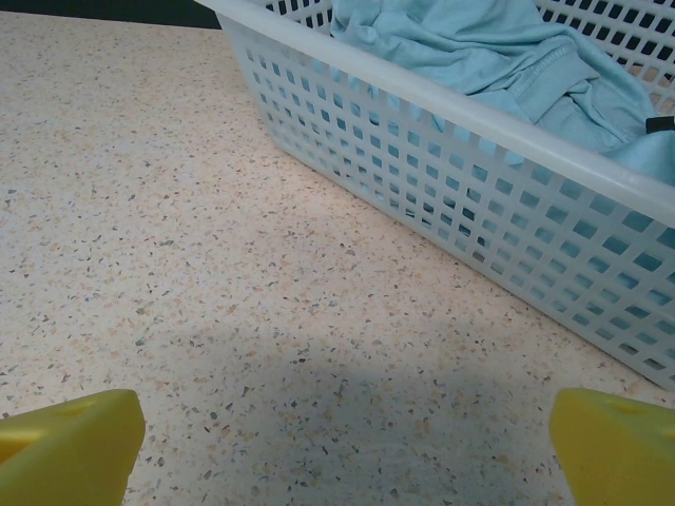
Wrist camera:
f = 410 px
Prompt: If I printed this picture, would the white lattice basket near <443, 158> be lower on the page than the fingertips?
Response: No.

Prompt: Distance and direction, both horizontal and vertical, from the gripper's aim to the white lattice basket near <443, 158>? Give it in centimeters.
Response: 3.8 centimetres to the right, then 3.6 centimetres up.

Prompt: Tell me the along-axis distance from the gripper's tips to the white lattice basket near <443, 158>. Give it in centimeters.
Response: 9.1 centimetres.

